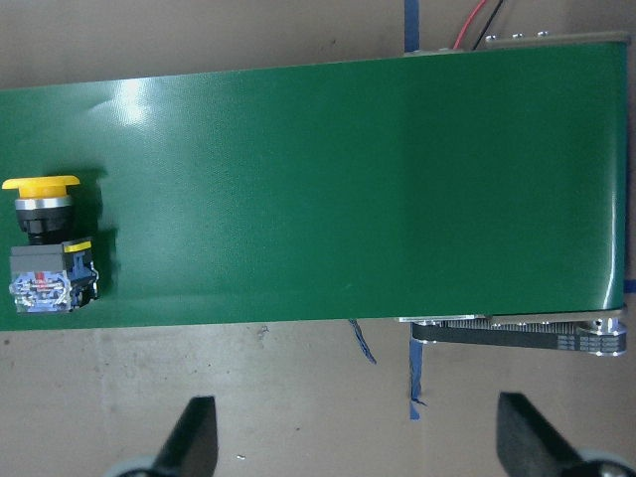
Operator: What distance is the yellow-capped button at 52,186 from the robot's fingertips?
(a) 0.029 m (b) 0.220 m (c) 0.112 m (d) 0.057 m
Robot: b
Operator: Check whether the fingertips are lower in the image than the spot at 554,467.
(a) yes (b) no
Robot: b
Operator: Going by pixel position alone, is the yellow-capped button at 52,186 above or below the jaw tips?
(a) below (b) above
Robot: b
